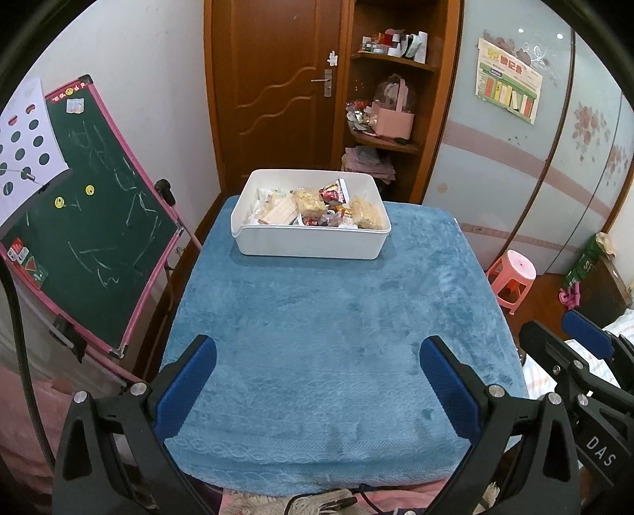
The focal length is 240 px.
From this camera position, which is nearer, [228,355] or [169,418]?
[169,418]

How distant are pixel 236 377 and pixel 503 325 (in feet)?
1.735

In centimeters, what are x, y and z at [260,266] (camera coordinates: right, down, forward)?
(-11.0, -0.5, 48.6)

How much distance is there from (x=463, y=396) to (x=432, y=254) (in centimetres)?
52.4

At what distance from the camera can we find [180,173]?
1.162 metres

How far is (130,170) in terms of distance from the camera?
0.548 meters

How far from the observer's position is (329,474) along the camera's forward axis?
0.240 m

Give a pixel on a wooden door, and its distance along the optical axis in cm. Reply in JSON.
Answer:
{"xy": [274, 87], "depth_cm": 122.6}

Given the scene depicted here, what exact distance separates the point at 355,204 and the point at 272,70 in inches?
51.58

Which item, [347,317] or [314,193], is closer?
[347,317]

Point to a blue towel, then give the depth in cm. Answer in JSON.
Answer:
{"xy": [325, 317], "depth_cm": 41.4}

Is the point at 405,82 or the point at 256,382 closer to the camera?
the point at 256,382

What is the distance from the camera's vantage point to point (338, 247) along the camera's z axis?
47.7cm

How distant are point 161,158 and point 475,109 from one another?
148.5cm

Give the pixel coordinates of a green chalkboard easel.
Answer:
[83, 221]

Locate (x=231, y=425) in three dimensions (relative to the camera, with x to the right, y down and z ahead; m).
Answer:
(-0.119, 0.223, 0.280)

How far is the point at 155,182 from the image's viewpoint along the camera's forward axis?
37.34 inches

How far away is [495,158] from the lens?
2.818 ft

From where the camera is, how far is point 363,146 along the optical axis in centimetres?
143.6

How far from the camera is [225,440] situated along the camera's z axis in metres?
0.263

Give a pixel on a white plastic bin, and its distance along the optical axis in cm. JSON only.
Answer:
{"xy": [312, 239], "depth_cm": 46.2}
